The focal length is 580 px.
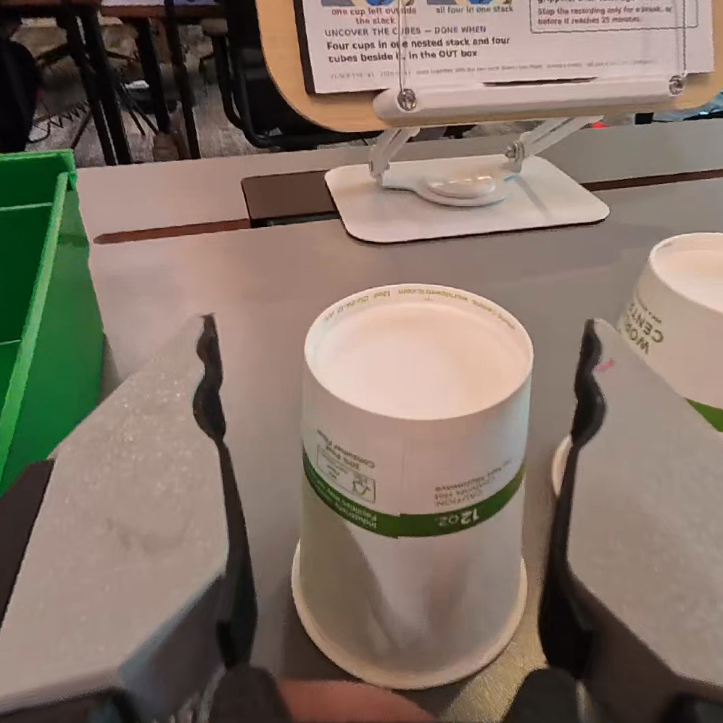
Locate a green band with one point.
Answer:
(441, 523)

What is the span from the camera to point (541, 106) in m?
0.368

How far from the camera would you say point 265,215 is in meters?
0.497

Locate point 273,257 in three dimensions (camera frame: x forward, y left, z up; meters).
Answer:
(0.438, 0.062, 0.077)

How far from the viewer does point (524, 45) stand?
365 millimetres

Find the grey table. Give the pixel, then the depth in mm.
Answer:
[572,266], 415 mm

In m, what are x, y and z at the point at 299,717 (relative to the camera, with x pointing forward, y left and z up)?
(0.158, 0.016, -0.096)

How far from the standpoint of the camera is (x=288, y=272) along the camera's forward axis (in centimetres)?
41.9

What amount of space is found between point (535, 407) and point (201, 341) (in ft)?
0.714

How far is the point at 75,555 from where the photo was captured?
2.99 inches

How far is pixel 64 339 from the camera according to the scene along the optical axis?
0.230 metres

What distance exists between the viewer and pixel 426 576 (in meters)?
0.165

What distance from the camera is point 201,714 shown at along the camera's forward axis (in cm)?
7.5
